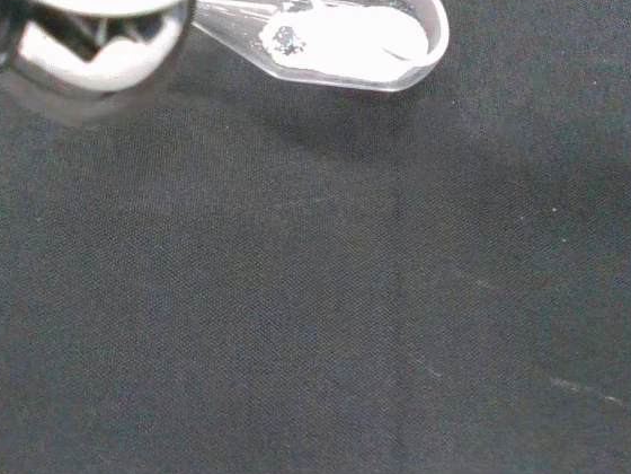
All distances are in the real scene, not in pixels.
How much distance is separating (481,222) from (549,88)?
5.4cm

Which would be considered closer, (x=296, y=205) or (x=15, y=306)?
(x=15, y=306)

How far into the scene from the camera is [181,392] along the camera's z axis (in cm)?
16.8

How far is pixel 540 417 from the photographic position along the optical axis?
180 millimetres

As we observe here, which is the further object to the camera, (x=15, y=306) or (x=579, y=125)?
(x=579, y=125)

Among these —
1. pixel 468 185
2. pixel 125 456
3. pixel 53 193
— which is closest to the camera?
pixel 125 456

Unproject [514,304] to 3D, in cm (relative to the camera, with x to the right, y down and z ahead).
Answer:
(5.5, 1.8, 19.1)

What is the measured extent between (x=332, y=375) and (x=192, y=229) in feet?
0.18

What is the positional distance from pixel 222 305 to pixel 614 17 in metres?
0.16

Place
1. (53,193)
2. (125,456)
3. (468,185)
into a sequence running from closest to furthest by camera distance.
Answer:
(125,456), (53,193), (468,185)

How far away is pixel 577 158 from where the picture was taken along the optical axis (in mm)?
212

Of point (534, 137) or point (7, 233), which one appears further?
point (534, 137)

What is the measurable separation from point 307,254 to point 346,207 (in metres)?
0.02

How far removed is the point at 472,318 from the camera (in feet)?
0.61

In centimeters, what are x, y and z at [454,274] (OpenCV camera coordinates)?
(3.8, 1.0, 19.1)

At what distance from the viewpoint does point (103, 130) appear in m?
0.19

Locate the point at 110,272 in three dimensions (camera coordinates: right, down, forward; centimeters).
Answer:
(-5.3, 0.9, 17.6)

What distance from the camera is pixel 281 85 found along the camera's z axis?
0.670 ft

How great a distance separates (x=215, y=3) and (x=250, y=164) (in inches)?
1.81

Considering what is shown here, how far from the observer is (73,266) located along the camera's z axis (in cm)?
17.5

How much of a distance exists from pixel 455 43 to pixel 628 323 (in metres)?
0.10

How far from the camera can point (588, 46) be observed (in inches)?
8.96

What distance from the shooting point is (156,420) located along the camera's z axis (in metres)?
0.17
